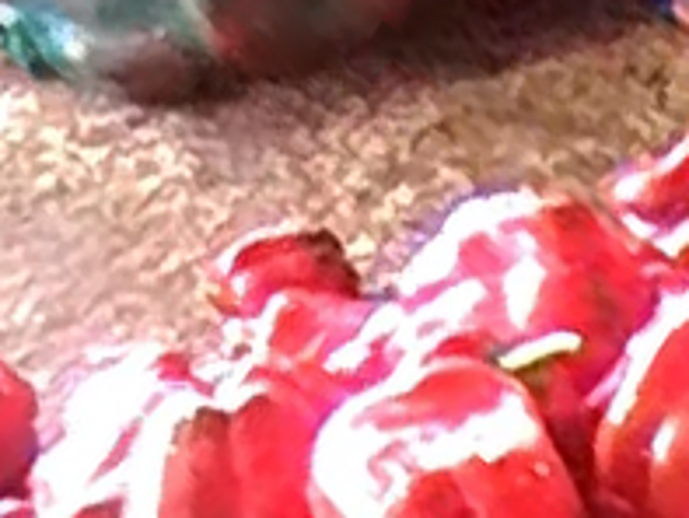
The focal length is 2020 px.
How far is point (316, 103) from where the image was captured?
1.650 metres

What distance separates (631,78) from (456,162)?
0.535ft

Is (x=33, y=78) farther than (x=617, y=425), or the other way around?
(x=33, y=78)

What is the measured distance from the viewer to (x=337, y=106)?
1643 millimetres

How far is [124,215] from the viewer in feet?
5.068

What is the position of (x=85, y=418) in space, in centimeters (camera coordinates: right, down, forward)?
(-15.5, 9.5, 123.8)

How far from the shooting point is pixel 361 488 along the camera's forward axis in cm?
81.6

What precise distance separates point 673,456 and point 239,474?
0.187 meters

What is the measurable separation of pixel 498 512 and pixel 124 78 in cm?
92.6

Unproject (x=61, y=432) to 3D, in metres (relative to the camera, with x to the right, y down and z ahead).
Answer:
(-0.172, 0.104, 1.249)

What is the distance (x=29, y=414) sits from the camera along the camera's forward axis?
49.79 inches

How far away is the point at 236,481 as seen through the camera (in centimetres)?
88.3

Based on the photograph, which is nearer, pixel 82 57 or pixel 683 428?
pixel 683 428

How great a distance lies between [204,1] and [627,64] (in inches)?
13.56

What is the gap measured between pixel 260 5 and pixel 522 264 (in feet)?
2.402

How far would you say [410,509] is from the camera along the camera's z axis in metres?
0.795

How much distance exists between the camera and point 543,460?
0.789m

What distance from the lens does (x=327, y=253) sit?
4.530ft

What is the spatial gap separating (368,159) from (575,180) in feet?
0.539

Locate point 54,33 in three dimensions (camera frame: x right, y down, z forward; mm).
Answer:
(-236, -184, 1654)

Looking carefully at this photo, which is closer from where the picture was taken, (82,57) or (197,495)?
(197,495)
